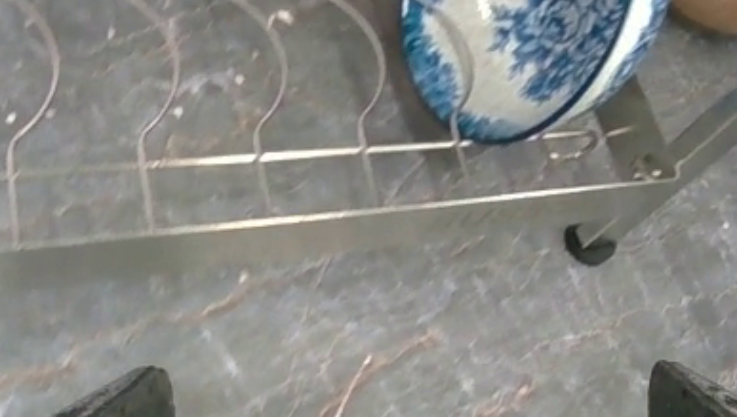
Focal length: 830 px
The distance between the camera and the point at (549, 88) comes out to 32.2 cm.
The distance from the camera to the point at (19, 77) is 32.5 cm.
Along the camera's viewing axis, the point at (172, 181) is 32.4 cm out.
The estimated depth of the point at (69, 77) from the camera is 33.2 cm.
